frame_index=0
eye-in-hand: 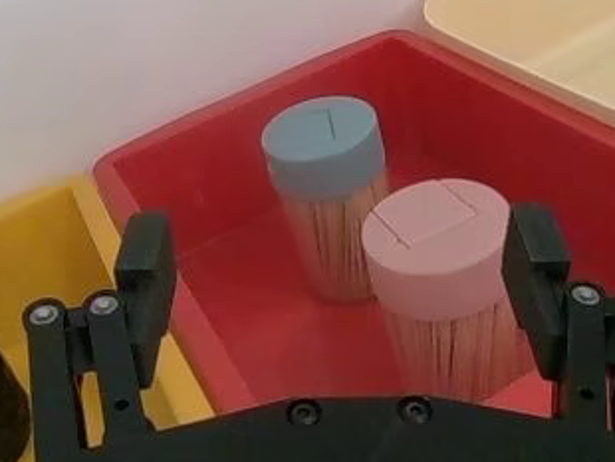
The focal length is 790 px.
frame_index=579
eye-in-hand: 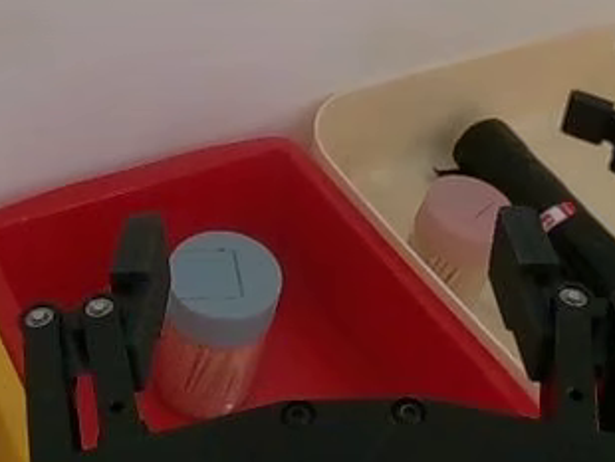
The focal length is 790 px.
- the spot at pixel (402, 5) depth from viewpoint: 18 inches.
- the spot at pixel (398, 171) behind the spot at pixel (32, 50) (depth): 8 inches.
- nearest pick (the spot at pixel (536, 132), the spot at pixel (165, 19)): The spot at pixel (165, 19).
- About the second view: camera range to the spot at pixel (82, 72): 14 inches.
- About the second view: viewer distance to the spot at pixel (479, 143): 21 inches.
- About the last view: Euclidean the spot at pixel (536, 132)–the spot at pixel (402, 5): 8 inches.
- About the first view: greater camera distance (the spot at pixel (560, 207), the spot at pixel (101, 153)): The spot at pixel (101, 153).
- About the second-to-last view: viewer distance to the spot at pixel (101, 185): 14 inches.
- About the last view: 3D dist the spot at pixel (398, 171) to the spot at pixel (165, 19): 9 inches.
